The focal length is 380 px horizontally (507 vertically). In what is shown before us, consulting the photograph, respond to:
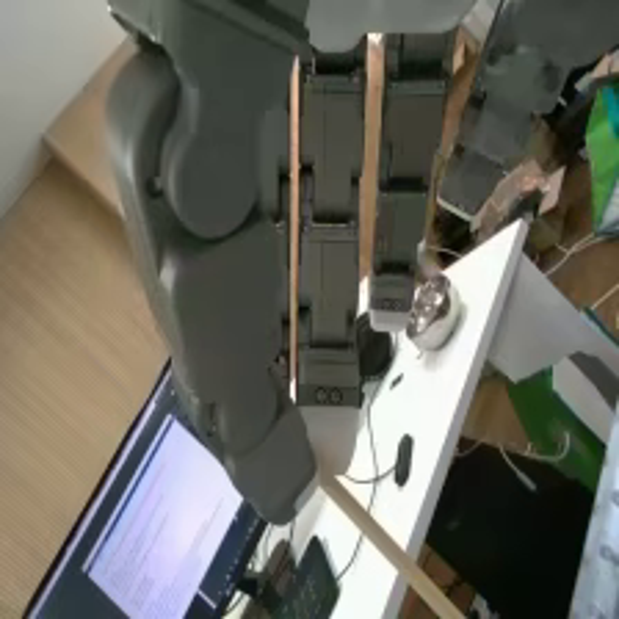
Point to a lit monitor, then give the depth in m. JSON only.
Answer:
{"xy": [164, 515], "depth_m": 0.771}

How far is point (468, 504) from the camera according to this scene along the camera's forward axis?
80.7cm

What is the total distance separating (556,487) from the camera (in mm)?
641

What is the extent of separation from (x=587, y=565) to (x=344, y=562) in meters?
0.440

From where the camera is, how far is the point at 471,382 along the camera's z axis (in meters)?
0.551

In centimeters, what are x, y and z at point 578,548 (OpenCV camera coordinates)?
(41.4, 28.3, 58.6)

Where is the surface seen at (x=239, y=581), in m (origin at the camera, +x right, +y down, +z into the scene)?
(-0.150, 0.416, 0.758)

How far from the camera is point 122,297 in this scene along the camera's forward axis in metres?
2.435

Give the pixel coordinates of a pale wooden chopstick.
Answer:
(385,545)

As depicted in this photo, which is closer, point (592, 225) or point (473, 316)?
point (473, 316)

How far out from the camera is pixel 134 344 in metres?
2.403

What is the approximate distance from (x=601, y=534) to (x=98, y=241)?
276.3 cm

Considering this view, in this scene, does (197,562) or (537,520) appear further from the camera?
(197,562)

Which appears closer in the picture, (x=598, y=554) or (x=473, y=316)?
(x=598, y=554)

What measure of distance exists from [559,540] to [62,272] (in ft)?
8.781

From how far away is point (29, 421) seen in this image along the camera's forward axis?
85.87 inches

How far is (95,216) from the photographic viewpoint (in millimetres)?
2473

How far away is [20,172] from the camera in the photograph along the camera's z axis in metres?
2.241

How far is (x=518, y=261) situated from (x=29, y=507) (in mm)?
2624
